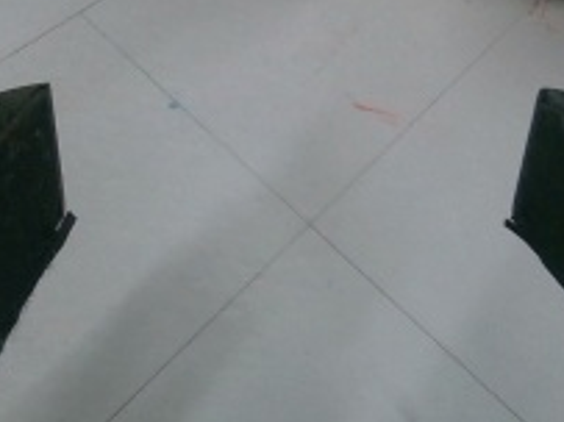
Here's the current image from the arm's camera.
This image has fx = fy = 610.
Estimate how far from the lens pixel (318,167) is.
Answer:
About 164 millimetres
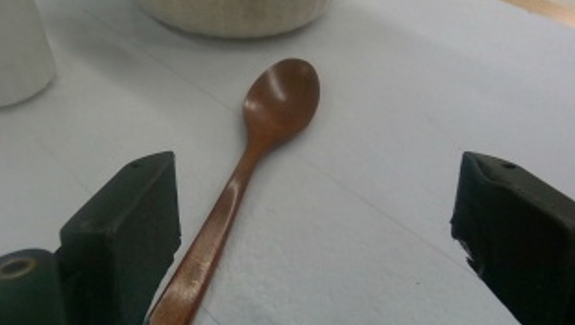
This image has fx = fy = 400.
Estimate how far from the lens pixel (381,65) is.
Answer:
About 290 millimetres
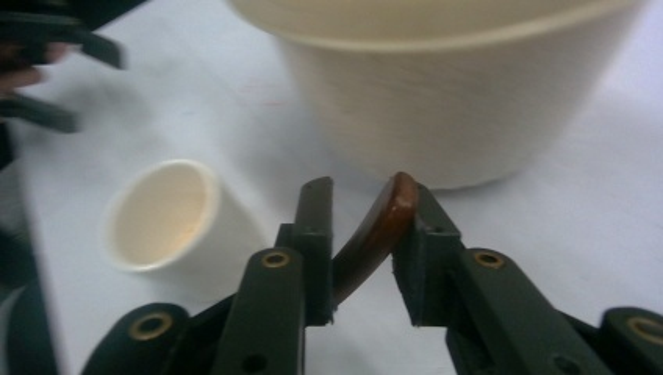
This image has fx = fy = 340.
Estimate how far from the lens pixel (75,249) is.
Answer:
About 259 millimetres
